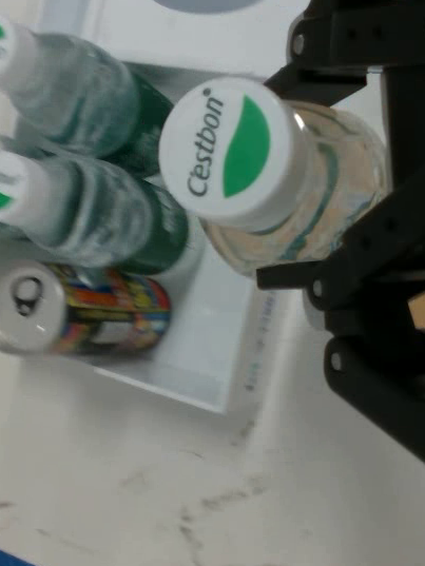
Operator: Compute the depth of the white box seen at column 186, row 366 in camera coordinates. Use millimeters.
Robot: 468 mm.
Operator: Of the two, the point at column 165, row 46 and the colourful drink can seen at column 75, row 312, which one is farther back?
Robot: The point at column 165, row 46.
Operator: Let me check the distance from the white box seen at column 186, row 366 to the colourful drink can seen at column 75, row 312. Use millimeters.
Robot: 136 mm.
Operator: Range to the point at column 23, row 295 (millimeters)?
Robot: 353 mm.
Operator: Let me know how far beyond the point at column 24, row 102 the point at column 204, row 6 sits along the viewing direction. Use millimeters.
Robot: 159 mm.
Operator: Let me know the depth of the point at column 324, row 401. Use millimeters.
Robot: 431 mm.
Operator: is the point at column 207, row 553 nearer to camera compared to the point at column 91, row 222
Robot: No.
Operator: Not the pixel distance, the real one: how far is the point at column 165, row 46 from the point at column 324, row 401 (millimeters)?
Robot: 289 mm.
